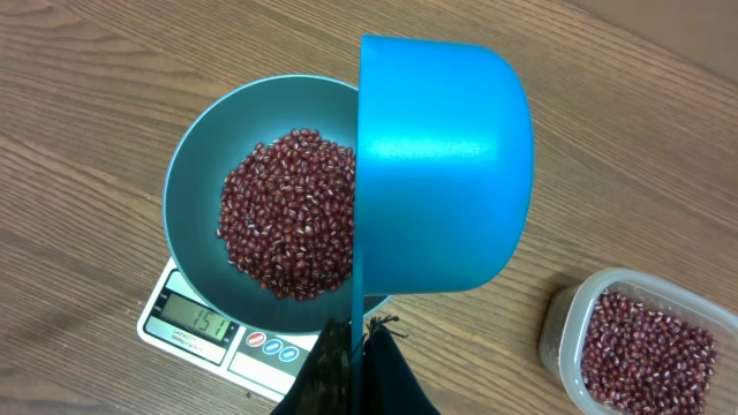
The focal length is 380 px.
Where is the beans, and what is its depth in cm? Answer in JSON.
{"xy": [288, 225], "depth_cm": 27.4}
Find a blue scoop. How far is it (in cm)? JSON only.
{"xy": [444, 173], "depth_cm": 9.5}
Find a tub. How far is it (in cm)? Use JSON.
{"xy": [640, 345], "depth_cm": 31.6}
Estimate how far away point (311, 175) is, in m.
0.287
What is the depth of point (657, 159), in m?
0.393
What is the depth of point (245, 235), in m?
0.273
